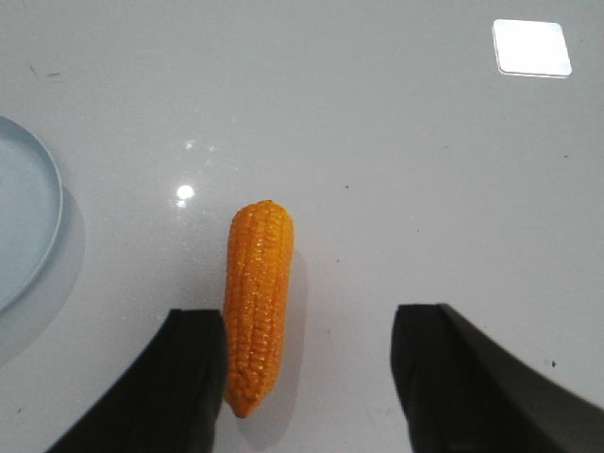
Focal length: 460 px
### Say whether pixel [204, 335] is located less than 19 cm from the camera that shot this. Yes or no?
Yes

### Find the depth of pixel [424, 324]. Tell me briefly.
Close to 10.5 cm.

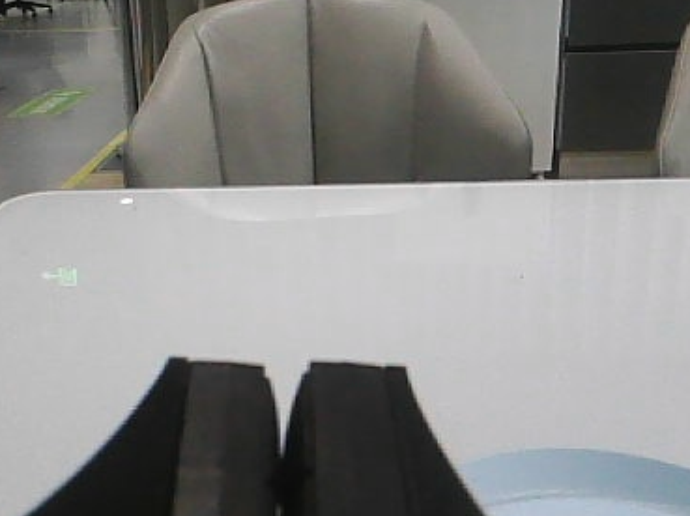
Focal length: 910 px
### Say whether pixel [42, 313] is located less than 140 cm from the camera that shot this. Yes or no?
Yes

### Find the depth of pixel [236, 483]. Tell me briefly.
Close to 9.0 cm.

